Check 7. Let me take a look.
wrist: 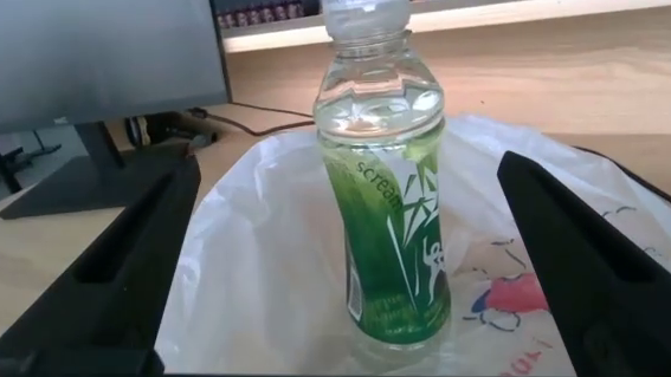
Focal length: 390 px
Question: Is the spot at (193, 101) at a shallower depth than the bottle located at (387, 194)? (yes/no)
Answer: No

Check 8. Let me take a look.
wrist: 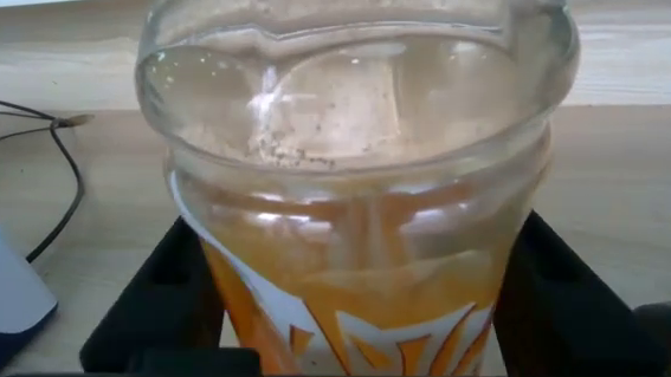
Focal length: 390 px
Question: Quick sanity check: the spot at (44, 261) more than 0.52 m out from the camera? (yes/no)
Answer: No

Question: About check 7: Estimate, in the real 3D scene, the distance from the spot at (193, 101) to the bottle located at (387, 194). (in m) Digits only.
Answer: 0.394

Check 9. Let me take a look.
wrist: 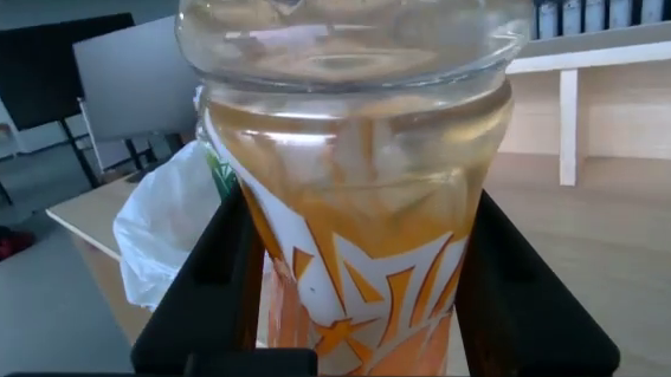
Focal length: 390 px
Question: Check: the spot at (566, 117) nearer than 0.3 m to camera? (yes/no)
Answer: No

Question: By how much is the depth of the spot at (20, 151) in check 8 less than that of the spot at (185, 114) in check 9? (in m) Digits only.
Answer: 0.525

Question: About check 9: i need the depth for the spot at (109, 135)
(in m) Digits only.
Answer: 1.074

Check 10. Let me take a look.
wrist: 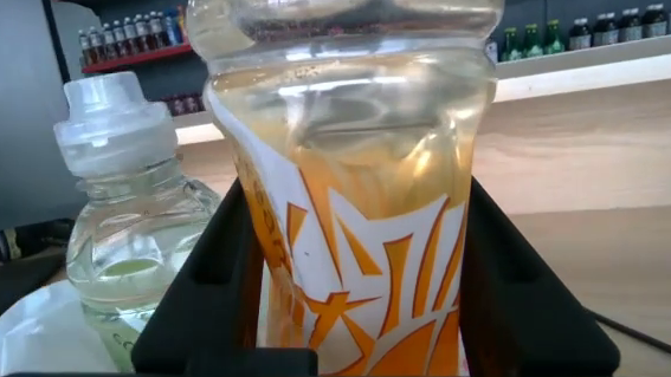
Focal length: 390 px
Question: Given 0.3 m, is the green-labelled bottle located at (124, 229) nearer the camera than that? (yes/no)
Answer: Yes

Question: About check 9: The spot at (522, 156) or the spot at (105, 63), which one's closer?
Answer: spot at (522, 156)

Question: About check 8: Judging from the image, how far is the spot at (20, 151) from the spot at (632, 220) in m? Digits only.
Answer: 0.637

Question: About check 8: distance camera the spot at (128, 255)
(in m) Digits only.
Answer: 0.283

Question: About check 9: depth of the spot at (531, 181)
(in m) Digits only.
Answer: 0.562

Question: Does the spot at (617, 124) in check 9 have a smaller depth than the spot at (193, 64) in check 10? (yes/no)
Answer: Yes

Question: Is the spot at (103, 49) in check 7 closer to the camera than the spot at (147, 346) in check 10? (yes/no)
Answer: No

